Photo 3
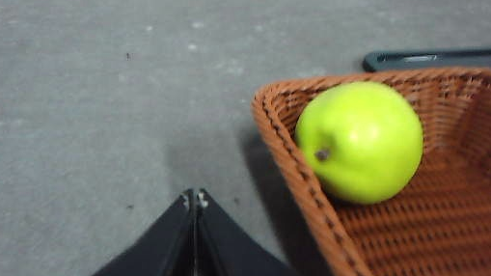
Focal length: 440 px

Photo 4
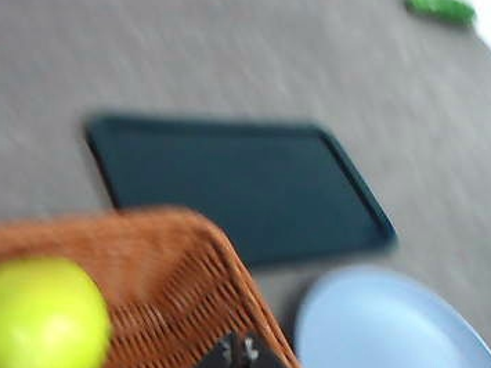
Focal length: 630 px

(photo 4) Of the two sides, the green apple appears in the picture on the left.
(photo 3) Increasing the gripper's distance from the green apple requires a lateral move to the left.
